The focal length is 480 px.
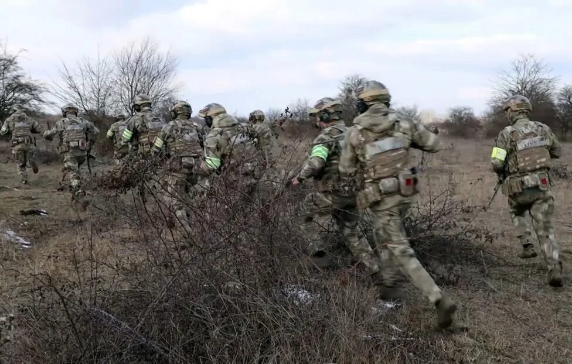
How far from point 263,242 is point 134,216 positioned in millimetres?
1007

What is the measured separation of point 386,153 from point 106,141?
14.3 m

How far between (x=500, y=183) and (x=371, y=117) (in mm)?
2529

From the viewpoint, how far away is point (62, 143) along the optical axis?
10039mm

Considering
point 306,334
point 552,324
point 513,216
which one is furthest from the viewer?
point 513,216

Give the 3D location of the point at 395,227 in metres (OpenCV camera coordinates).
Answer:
(0.85, 0.35, 3.73)

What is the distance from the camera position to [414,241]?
199 inches

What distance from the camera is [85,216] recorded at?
7.55 metres

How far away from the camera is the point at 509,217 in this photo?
823 cm

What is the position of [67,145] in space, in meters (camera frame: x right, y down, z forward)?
(-4.51, -0.76, 9.93)

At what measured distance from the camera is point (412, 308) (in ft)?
12.4

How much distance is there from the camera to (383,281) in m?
4.00

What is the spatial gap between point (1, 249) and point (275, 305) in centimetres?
390

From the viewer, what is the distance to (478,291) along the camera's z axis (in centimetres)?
441

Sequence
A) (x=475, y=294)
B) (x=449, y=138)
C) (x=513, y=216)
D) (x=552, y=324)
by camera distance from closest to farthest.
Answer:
(x=552, y=324), (x=475, y=294), (x=513, y=216), (x=449, y=138)

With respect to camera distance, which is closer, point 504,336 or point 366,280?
point 504,336

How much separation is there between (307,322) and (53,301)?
5.45 feet

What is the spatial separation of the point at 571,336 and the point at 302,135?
9.76 ft

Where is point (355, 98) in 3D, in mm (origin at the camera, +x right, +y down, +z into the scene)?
(595, -715, 4117)

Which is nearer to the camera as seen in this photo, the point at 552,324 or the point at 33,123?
the point at 552,324

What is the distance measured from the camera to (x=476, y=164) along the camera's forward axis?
19.4 metres

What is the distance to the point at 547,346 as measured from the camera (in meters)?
3.27

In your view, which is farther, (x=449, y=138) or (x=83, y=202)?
(x=449, y=138)
